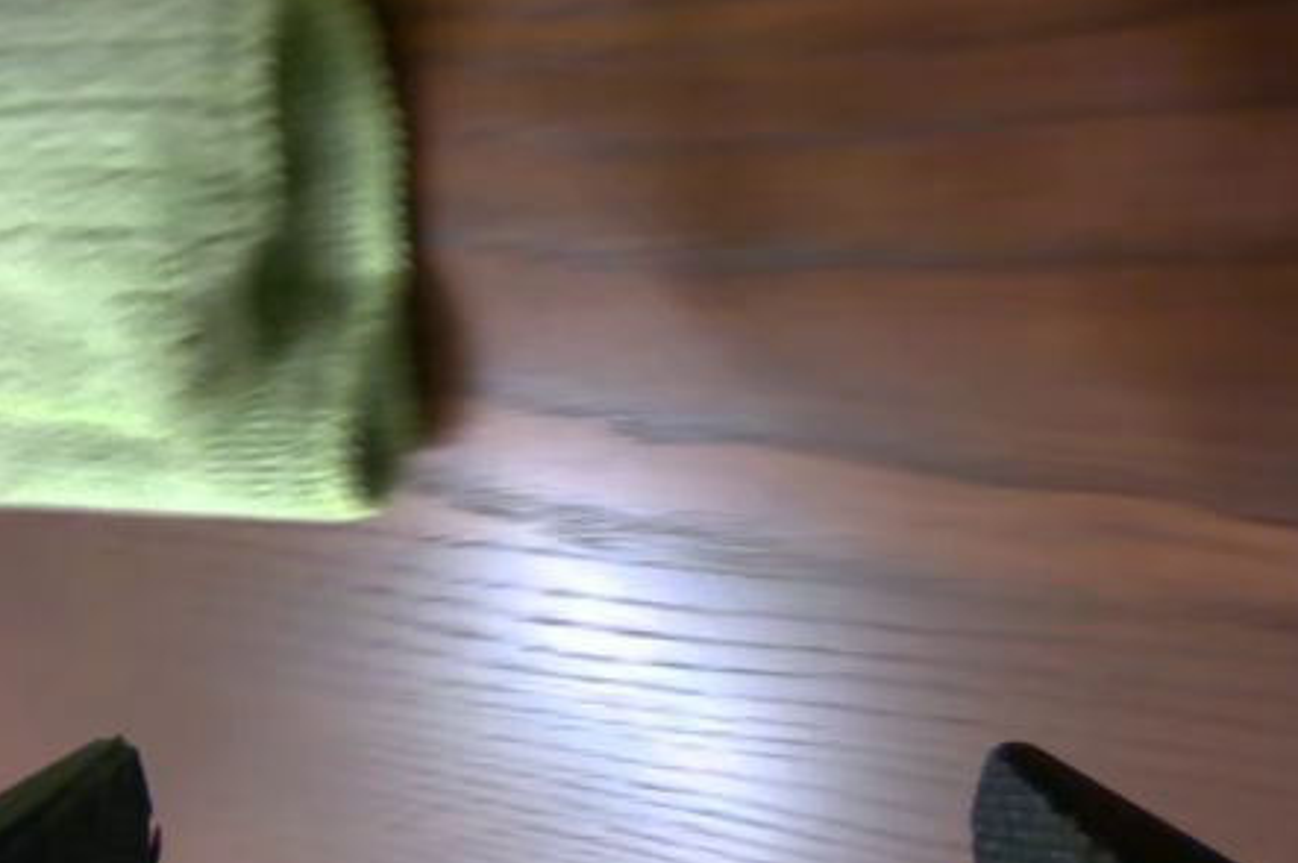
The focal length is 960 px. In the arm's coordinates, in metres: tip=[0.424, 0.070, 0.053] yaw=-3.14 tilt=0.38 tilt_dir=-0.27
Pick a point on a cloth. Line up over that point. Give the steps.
Cloth: pixel (13, 256)
Spot straight below the gripper: (700, 561)
Offset right in the picture: about -0.100 m
Offset up in the picture: about 0.047 m
Picture right, in the arm's axes = (cos(yaw), sin(yaw)) = (cos(-3.14), sin(-3.14)) = (-1.000, -0.002)
Picture up, in the arm's axes = (-sin(yaw), cos(yaw)) = (0.002, -1.000)
Move = offset right * picture right + offset up * picture up = -0.100 * (-1.000, -0.002) + 0.047 * (0.002, -1.000) = (0.100, -0.047) m
Target = tip + move = (0.424, 0.070) + (0.100, -0.047) = (0.524, 0.023) m
Distance to move = sqrt(0.100^2 + (-0.047)^2) = 0.110 m
Already lined up (within 0.02 m)? 0.110 >= 0.02, so no
